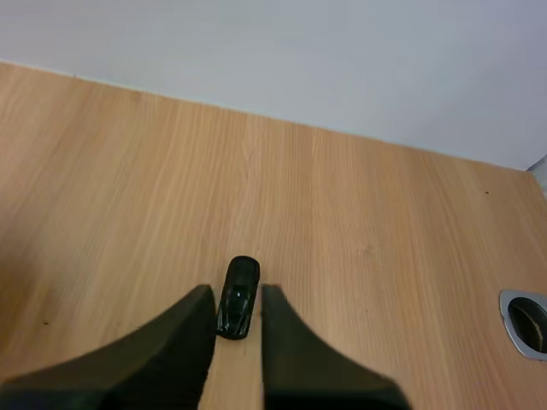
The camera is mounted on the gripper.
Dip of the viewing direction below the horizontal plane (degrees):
55
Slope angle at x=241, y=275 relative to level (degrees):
10
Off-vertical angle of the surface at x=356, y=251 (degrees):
90
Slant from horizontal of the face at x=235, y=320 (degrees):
15
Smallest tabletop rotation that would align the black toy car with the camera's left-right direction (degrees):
81
